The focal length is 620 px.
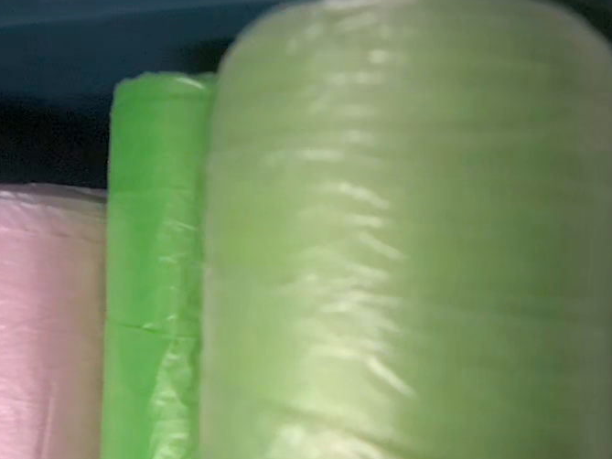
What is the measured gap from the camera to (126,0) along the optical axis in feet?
0.455

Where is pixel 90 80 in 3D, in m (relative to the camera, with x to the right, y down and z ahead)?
(-0.055, -0.035, 0.181)

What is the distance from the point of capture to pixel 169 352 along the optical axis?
118mm

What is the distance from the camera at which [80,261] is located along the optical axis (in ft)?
0.443

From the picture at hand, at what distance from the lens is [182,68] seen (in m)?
0.158

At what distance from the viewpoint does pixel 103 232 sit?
138 millimetres

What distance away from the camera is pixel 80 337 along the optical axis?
5.26 inches

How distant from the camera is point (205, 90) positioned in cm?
12.1

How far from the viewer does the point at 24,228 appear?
133 millimetres

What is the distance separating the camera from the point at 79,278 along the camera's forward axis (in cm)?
13.5
